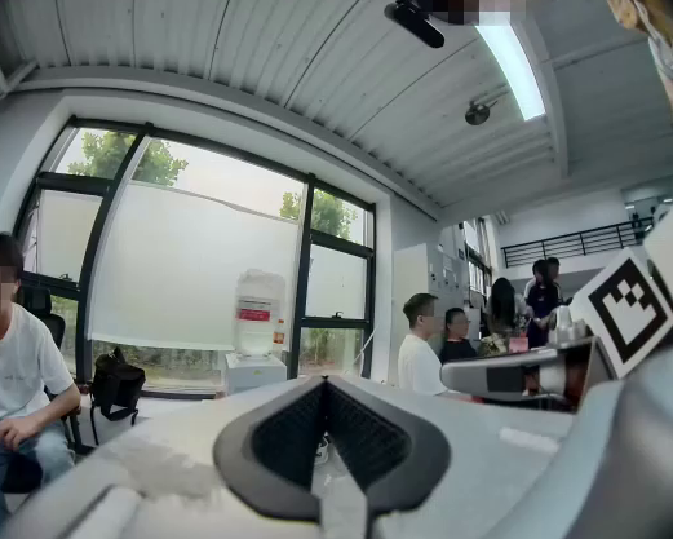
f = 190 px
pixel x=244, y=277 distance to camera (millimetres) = 934
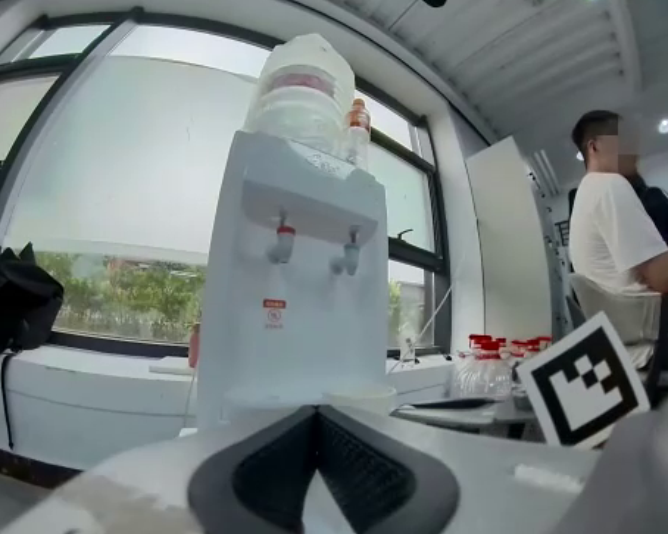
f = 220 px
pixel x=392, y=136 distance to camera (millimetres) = 1724
